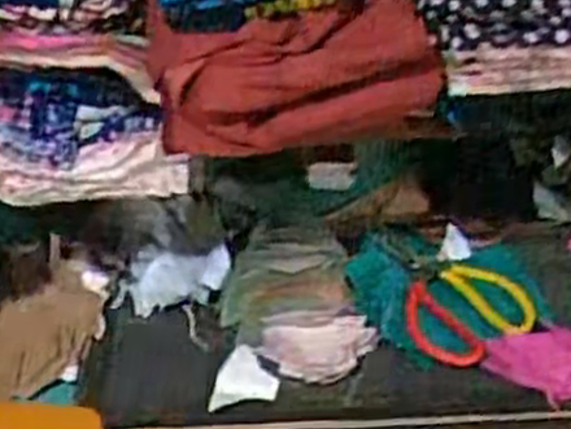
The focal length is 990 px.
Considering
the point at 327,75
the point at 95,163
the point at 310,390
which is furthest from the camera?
the point at 310,390

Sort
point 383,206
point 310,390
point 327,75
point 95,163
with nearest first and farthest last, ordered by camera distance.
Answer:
point 327,75 < point 95,163 < point 310,390 < point 383,206

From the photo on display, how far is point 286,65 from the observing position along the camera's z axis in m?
0.764

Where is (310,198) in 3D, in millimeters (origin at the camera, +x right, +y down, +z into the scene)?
(31, -19, 1218)

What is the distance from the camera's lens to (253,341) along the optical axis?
99.8 centimetres

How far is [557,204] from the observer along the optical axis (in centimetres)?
116.4

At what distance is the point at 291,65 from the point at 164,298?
1.254ft

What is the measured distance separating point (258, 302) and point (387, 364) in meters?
0.146

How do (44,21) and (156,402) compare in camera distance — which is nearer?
(44,21)

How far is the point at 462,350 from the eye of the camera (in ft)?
3.194

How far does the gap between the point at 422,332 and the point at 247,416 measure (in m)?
0.191

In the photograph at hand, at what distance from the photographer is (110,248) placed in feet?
3.738

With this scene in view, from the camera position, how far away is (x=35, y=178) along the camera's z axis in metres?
0.844

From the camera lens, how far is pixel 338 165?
119.4cm

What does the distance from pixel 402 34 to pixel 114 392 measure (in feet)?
1.523

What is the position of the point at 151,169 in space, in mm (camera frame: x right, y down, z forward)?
(-118, -40, 862)

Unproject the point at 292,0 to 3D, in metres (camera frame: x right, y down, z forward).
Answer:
(0.006, -0.167, 0.769)

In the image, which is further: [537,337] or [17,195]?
[537,337]

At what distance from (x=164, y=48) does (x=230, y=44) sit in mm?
66

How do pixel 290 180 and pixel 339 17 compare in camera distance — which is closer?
pixel 339 17

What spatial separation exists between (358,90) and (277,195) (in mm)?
429

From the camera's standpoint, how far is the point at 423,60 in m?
0.798

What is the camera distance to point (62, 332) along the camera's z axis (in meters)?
1.000
